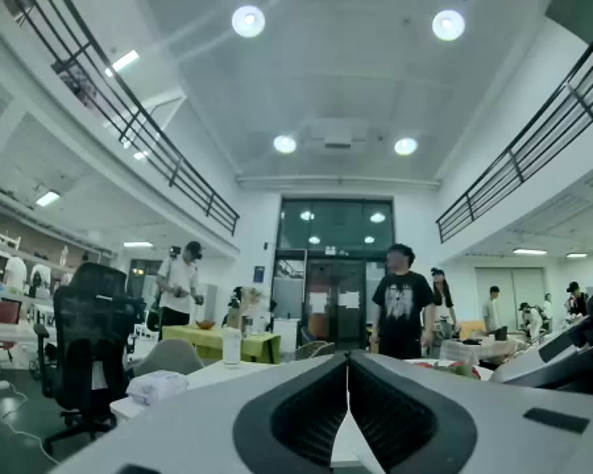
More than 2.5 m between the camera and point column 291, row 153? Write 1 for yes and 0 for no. 1
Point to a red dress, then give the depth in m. I can't tell, because I don't see any red dress.
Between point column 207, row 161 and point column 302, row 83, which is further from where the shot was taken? Point column 207, row 161.
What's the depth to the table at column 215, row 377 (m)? Around 0.71 m.
